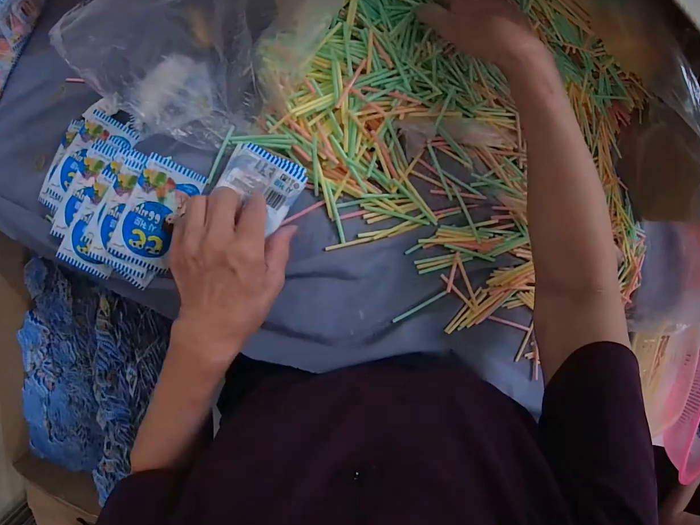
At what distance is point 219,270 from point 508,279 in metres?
0.293

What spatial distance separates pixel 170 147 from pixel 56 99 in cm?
19.7

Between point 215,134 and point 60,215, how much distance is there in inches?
7.17

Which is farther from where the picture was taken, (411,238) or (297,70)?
(411,238)

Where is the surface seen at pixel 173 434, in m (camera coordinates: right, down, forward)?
(-0.150, 0.148, 0.250)

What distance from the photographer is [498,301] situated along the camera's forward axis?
36.1cm

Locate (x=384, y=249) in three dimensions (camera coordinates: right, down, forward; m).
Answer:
(0.034, -0.013, 0.345)

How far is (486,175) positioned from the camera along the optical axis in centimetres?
35.5

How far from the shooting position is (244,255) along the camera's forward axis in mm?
240

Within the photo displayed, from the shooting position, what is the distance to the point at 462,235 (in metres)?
0.352

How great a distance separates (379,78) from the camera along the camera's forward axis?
0.969ft

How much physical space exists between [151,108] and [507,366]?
46.1 cm

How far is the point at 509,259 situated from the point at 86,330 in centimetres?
73.3

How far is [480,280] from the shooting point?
0.364 meters

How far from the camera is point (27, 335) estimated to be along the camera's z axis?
0.495 m

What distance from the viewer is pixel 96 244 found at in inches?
11.05

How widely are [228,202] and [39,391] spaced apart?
68.9 cm

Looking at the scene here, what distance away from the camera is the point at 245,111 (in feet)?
0.979

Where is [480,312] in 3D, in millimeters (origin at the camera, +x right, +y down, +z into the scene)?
(143, 52, 360)
